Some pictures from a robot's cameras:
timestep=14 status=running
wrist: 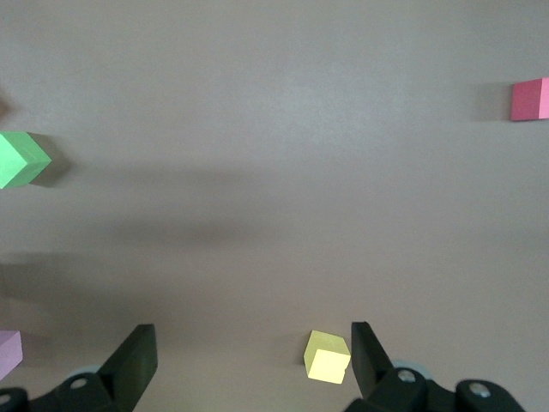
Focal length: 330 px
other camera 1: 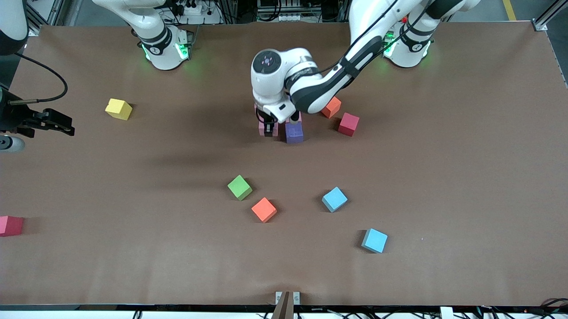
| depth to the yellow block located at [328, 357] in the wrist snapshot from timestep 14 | 57.1 centimetres |
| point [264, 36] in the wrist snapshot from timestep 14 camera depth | 51.6 centimetres |
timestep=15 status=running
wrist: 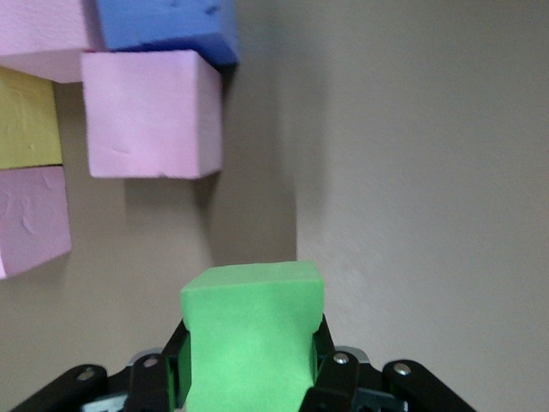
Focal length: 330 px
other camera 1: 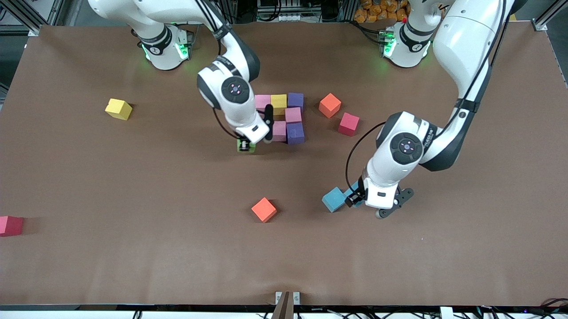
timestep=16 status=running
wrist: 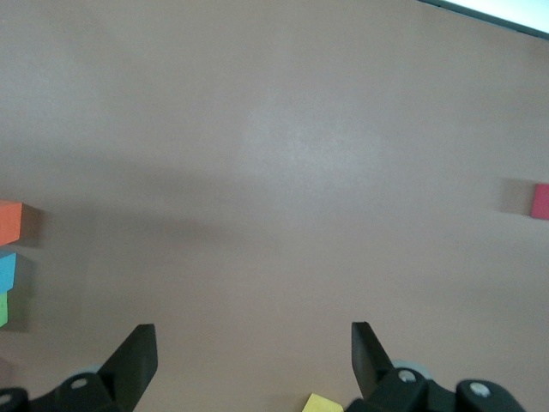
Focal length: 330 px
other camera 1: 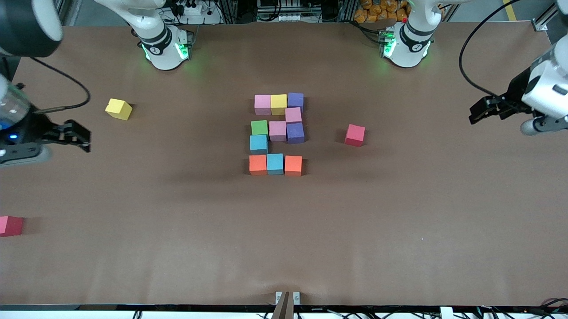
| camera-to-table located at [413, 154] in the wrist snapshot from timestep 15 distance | 22.5 centimetres |
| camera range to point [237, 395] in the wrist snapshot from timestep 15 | 13.6 centimetres |
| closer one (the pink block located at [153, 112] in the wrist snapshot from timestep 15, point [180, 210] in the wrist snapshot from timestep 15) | the pink block located at [153, 112] in the wrist snapshot from timestep 15 |
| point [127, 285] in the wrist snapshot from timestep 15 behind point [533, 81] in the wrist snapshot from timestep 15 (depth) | 3.9 centimetres |
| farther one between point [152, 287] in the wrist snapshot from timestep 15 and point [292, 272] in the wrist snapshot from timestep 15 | point [152, 287] in the wrist snapshot from timestep 15 |
